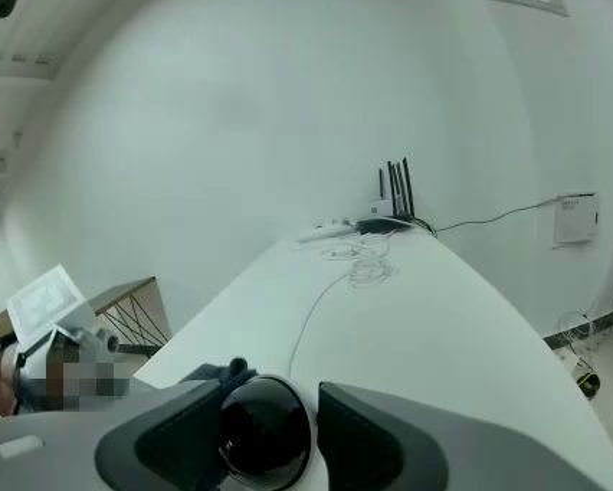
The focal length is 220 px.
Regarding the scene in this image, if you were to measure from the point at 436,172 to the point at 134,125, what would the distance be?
1607mm

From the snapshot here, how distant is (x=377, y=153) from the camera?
3.003 ft

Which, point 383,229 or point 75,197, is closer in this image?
point 383,229

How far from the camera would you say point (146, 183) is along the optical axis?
1.09 metres

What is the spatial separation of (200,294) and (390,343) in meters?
1.26

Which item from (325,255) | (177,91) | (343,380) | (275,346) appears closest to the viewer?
(343,380)

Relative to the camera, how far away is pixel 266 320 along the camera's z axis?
0.38 meters

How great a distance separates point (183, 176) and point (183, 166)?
0.178 feet

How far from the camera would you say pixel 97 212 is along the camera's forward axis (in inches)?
46.29

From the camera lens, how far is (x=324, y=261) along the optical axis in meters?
0.62

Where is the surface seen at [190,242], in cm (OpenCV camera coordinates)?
(-66.4, -3.1, 115.3)

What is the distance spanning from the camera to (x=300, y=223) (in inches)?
41.38

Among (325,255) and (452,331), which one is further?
(325,255)

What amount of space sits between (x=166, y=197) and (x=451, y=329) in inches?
53.51

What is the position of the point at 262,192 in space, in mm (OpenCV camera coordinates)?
(-206, -259, 1034)

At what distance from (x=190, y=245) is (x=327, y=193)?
2.663ft

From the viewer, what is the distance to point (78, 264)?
4.356 ft

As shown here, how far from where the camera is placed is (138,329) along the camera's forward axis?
4.442 feet

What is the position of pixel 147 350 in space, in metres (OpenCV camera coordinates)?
(-1.339, 0.868, 1.409)

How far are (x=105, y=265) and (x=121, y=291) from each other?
42.8cm

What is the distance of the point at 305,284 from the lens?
49.9 cm

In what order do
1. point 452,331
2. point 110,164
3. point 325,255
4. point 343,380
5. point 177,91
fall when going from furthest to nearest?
point 110,164 → point 177,91 → point 325,255 → point 452,331 → point 343,380

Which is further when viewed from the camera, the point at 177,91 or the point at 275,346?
the point at 177,91
